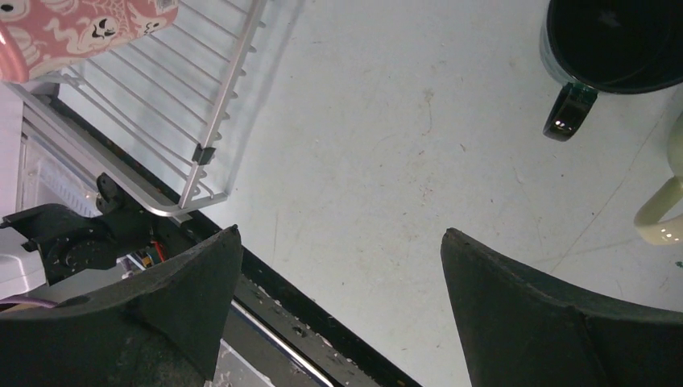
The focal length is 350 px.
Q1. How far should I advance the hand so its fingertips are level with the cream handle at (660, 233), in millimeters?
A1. ~29 mm

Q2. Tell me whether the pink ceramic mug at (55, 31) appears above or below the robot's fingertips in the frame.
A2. Above

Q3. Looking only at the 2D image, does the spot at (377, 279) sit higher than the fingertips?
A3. No

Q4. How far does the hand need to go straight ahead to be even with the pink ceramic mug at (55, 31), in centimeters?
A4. ~12.2 cm

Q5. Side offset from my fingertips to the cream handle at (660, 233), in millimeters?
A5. 190 mm right

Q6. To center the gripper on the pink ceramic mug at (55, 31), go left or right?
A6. Left

